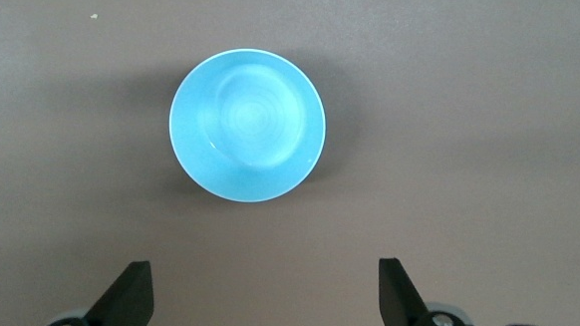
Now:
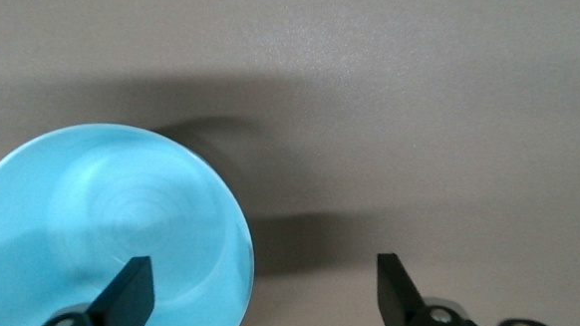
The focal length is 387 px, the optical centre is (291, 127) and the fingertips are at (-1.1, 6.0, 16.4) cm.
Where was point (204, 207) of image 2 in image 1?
[289, 105]
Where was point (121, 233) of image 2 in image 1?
[239, 122]
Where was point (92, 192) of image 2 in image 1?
[222, 97]
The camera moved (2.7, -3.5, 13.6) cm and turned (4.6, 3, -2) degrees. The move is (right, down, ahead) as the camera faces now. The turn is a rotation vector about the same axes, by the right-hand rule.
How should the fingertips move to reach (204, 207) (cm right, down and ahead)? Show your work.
Match in image 1: (289, 105)
Lens distortion: small
Without the rotation = (289, 105) rotated by (-4.6, -3, 2) degrees = (269, 136)
Shift in y = 136 - 207 = -71 px
Pixels from centre = 136 - 127 = 9 px
Depth = (focal length * move down - pixels from centre * move ahead) / shift = (387 * (-3.5) - 9 * 13.6) / (-71) = (-1354.5 - 122.4) / (-71) = -1476.9 / (-71) = 20.8 cm
Right of the camera = (x - centre x) * depth / focal length = (204 - 291) * 20.8 / 387 = -4.7 cm
Down from the camera = (y - centre y) * depth / focal length = (207 - 127) * 20.8 / 387 = 4.3 cm
Offset = (right, down, depth) - fingertips = (-4.7, 4.3, 20.8) - (-1.1, 6.0, 16.4) = (-3.6, -1.7, 4.4) cm
Between the fingers? no
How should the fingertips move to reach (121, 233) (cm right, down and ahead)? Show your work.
Match in image 1: (239, 122)
Lens distortion: small
Without the rotation = (239, 122) rotated by (-4.6, -3, 2) degrees = (218, 151)
Shift in x = 218 - 121 = 97 px
Pixels from centre = 218 - 291 = -73 px
Depth = (focal length * move right - pixels from centre * move ahead) / shift = (387 * 2.7 - (-73) * 13.6) / 97 = (1044.9 - (-992.8)) / 97 = 2037.7 / 97 = 21.0 cm
Right of the camera = (x - centre x) * depth / focal length = (121 - 291) * 21.0 / 387 = -9.2 cm
Down from the camera = (y - centre y) * depth / focal length = (233 - 127) * 21.0 / 387 = 5.8 cm
Offset = (right, down, depth) - fingertips = (-9.2, 5.8, 21.0) - (-1.1, 6.0, 16.4) = (-8.1, -0.2, 4.6) cm
Between the fingers? no
